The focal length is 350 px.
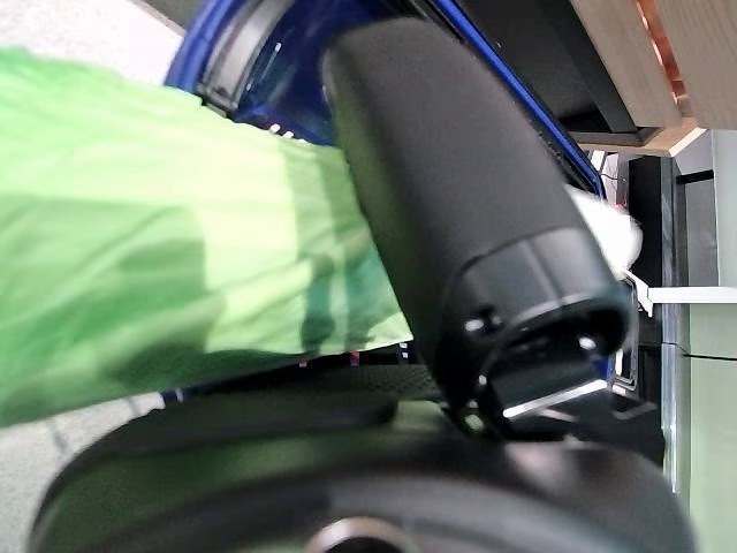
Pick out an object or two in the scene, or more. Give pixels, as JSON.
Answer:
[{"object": "green leaves", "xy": [150, 278]}]

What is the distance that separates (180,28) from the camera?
447 mm

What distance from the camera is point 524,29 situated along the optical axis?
13.32 inches
